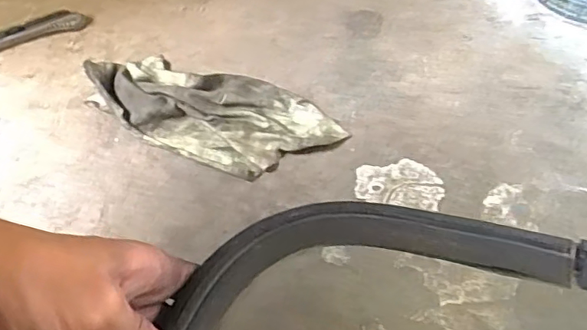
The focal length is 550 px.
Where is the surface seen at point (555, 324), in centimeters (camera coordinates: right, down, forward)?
(20.2, 12.2, 42.1)

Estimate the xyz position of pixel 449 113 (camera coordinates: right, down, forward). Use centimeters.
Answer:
(16.1, -5.3, 56.6)

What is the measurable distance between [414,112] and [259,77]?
0.17 m

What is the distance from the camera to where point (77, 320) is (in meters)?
0.20

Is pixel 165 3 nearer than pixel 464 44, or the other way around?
pixel 464 44

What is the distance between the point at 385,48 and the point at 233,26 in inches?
7.54

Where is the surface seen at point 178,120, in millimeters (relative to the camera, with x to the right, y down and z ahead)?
(-119, -47, 570)

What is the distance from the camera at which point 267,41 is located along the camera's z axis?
661mm

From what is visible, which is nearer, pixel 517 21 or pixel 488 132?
pixel 488 132

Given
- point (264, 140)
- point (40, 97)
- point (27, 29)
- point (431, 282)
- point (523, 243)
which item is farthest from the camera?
point (27, 29)

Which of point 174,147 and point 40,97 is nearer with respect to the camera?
point 174,147

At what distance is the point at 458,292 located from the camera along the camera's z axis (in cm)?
44.2

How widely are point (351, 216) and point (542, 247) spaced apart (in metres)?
0.09

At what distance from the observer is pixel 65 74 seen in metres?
0.65

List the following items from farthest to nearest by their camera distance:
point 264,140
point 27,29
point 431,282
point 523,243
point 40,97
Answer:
point 27,29 > point 40,97 > point 264,140 > point 431,282 > point 523,243

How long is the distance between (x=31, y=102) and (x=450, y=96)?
46.5 cm

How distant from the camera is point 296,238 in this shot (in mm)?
274

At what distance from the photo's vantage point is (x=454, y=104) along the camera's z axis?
0.57 m

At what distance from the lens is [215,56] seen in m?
0.65

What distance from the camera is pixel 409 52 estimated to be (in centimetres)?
62.6

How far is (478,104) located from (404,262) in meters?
0.21

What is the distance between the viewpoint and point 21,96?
625mm

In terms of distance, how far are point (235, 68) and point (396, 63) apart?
0.597 ft
